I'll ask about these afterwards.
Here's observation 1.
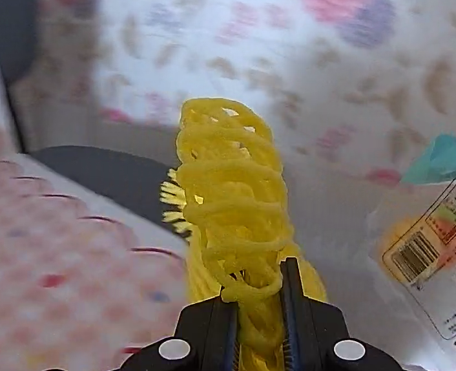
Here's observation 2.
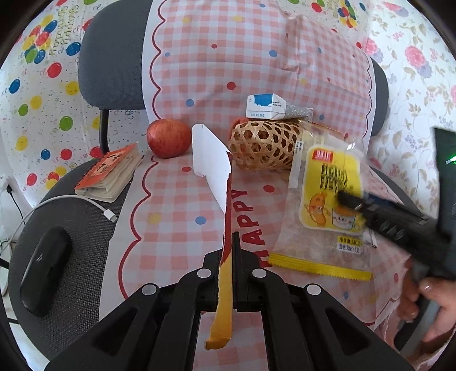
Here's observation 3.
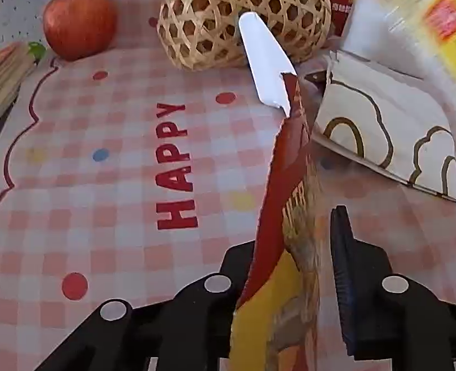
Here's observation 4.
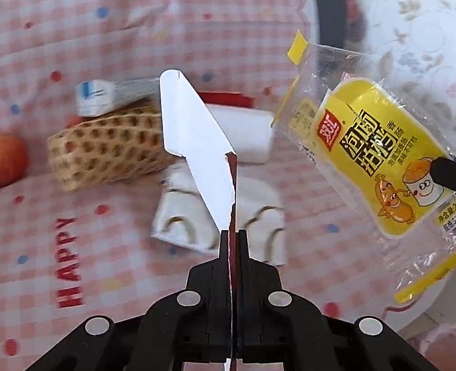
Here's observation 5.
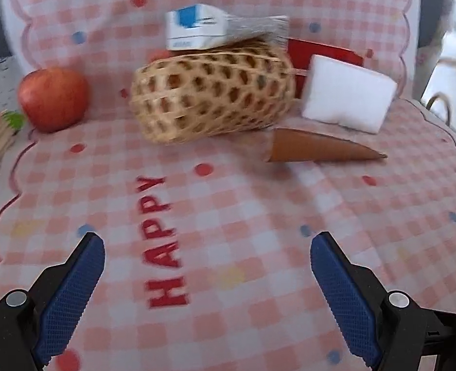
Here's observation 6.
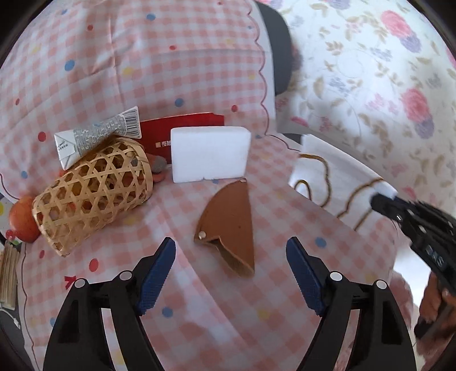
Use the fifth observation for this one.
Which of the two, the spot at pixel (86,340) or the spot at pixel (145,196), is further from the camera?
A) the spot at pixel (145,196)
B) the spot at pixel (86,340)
A) the spot at pixel (145,196)
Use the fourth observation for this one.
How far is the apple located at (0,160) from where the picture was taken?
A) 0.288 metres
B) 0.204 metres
A) 0.288 metres
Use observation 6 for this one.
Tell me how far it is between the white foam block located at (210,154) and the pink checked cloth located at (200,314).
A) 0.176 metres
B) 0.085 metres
A) 0.176 metres
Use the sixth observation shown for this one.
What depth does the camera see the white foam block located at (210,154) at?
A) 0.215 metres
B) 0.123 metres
A) 0.215 metres
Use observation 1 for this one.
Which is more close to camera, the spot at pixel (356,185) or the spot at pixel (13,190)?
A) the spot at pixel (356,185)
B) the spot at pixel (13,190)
B) the spot at pixel (13,190)
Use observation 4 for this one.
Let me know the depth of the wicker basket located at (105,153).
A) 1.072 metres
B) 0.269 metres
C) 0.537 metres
B) 0.269 metres
